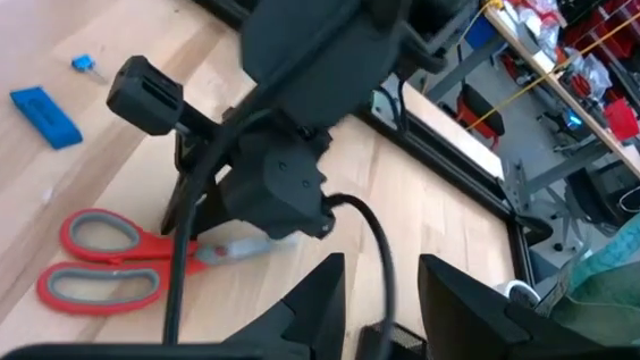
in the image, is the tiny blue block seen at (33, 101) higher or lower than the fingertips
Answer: higher
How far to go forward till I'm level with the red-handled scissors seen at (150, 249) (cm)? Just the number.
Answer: 14.0
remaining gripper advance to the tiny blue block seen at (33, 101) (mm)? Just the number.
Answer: 175
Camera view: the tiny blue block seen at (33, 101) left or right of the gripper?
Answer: left
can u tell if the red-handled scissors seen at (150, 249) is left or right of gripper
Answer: left
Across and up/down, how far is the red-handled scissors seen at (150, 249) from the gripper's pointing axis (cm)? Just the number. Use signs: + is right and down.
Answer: -15.2, 6.7
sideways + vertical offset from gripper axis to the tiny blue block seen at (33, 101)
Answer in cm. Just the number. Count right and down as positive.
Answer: -23.7, -3.4
